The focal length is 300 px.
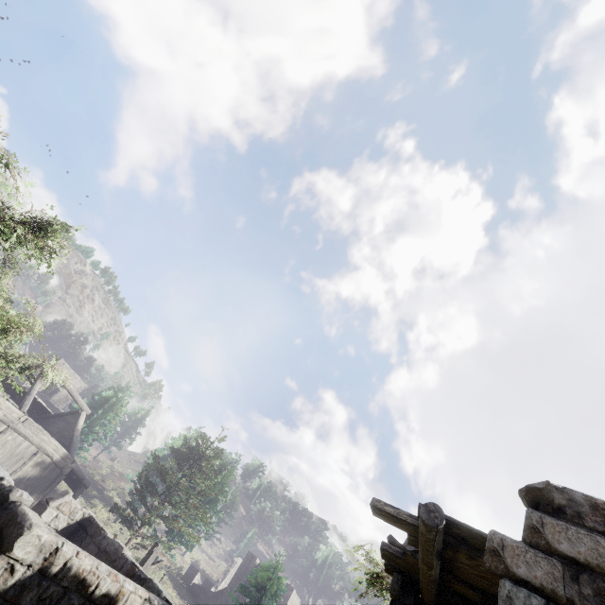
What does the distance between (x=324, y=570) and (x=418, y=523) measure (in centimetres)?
7557

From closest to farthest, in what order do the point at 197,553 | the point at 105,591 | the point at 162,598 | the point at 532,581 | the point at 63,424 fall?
1. the point at 532,581
2. the point at 105,591
3. the point at 162,598
4. the point at 63,424
5. the point at 197,553

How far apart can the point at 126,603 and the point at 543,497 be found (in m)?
8.30

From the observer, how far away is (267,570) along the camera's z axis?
2244 cm

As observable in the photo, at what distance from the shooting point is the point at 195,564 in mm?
39344

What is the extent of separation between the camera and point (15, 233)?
4.66 meters

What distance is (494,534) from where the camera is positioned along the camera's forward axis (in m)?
3.34

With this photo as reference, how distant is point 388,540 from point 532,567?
14.4 ft

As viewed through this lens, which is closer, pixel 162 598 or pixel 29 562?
pixel 29 562

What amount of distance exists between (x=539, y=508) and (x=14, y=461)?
25.0 m

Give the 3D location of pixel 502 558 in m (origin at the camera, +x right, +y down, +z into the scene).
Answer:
(2.10, 2.68, 3.17)

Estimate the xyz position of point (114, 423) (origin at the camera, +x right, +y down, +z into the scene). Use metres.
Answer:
(-19.82, 12.83, 31.95)

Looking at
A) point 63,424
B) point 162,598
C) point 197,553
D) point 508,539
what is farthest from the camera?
point 197,553

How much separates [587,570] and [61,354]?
92750 mm

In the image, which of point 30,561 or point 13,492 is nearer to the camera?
point 30,561

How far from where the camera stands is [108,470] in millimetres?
49688

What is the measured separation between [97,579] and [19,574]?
1.57 m

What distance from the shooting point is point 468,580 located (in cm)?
478

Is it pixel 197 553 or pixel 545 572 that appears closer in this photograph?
pixel 545 572

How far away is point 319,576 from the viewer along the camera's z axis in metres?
59.2

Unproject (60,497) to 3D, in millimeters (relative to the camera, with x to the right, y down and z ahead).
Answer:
(-8091, 6514, 10094)

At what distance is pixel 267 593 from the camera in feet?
70.9

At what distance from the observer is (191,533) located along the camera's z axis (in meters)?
19.6
